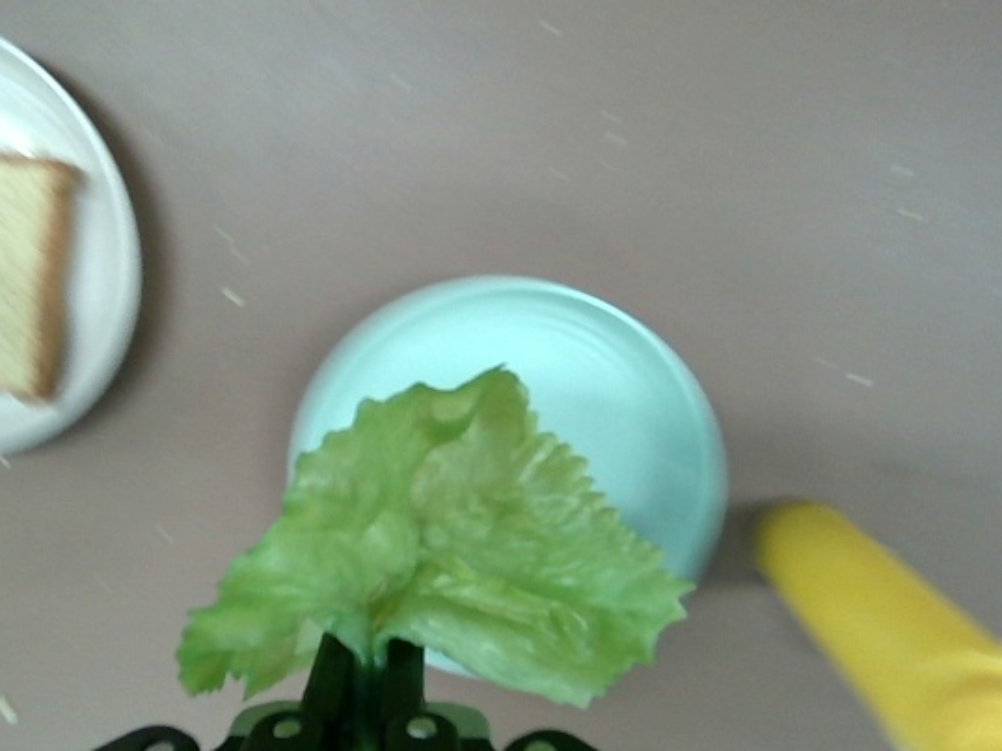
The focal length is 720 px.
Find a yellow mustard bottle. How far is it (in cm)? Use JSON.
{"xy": [926, 669], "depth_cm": 23.7}
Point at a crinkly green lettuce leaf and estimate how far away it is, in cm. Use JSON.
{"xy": [442, 526], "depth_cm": 15.6}
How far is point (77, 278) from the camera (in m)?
0.346
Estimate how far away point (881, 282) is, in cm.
33.2
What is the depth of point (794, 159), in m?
0.321
